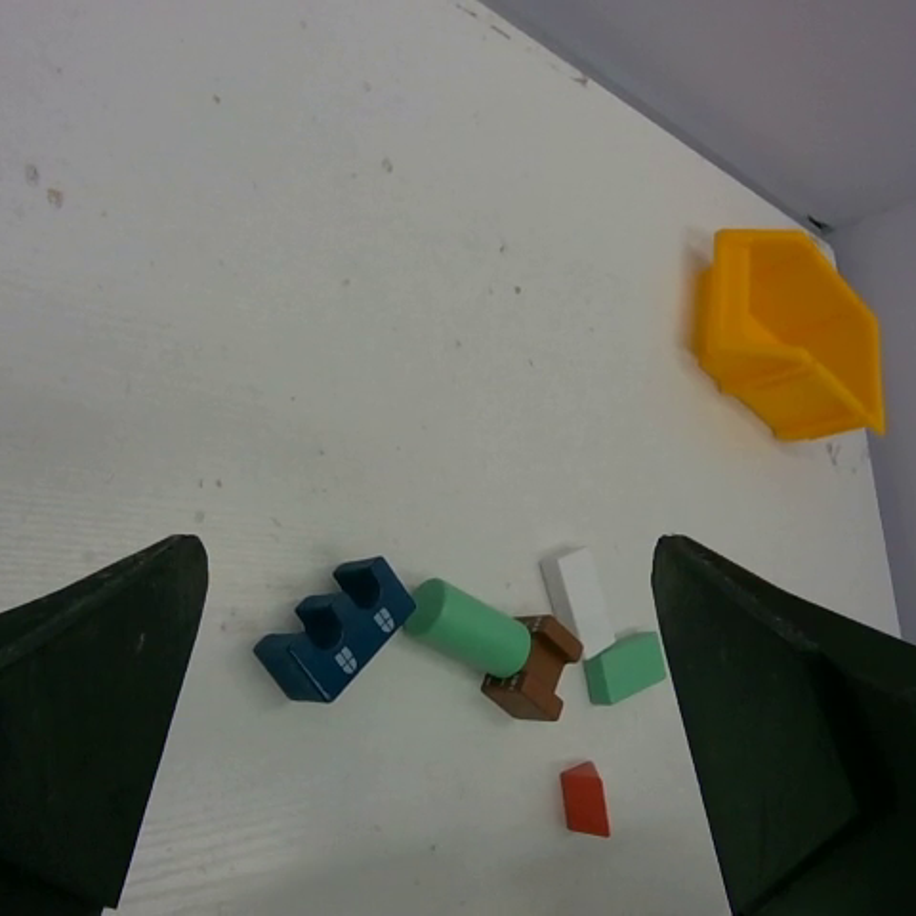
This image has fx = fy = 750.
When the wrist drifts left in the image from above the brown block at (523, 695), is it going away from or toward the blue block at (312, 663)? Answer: Toward
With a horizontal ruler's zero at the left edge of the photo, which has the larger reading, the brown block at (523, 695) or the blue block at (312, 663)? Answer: The brown block
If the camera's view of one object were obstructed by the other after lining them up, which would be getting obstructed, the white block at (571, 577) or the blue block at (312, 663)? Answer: The white block
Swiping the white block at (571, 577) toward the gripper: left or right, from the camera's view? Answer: Left
